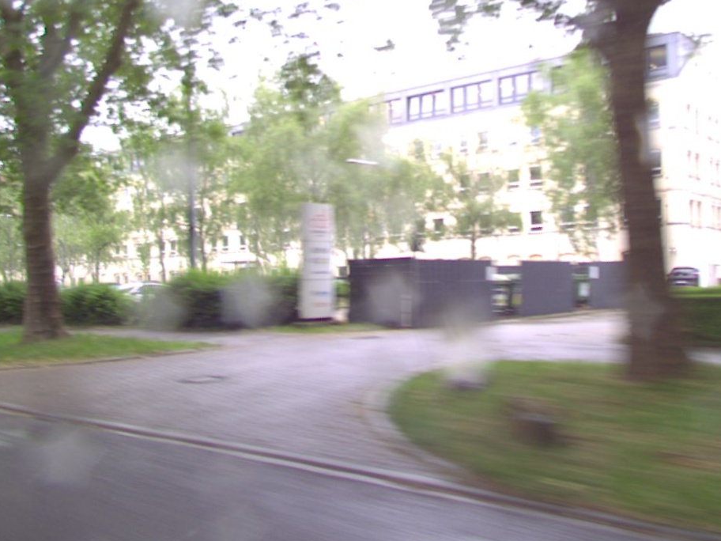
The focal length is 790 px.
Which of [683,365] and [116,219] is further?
[116,219]

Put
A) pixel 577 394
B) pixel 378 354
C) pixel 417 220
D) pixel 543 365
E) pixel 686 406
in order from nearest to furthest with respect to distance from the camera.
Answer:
pixel 686 406 < pixel 577 394 < pixel 543 365 < pixel 378 354 < pixel 417 220

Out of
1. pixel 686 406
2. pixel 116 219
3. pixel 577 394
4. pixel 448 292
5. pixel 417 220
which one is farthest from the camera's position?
pixel 417 220

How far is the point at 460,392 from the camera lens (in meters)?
8.41

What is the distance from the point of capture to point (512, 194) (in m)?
67.4

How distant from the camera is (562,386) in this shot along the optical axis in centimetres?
856

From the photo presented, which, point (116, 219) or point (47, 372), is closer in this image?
point (47, 372)

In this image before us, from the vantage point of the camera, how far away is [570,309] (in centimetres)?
2809

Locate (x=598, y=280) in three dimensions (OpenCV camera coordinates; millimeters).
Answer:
(9182, 367, 29983)

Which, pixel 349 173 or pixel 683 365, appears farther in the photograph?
pixel 349 173

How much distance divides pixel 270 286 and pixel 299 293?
0.80 m

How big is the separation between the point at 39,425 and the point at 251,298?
244 inches

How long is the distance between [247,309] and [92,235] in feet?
128

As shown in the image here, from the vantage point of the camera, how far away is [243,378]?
11934 millimetres

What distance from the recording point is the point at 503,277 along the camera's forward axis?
27.3 meters

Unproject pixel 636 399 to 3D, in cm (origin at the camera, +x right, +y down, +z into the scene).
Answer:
(281, 127, 791)

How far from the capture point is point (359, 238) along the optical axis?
129 ft

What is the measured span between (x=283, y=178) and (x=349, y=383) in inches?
1137

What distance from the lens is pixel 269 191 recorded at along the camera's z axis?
4127cm

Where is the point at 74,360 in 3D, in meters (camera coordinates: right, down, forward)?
(-5.57, 1.70, 15.61)

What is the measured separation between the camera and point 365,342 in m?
16.0

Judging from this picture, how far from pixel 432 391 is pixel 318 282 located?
40.4 ft

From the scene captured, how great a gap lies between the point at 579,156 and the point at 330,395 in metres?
25.1
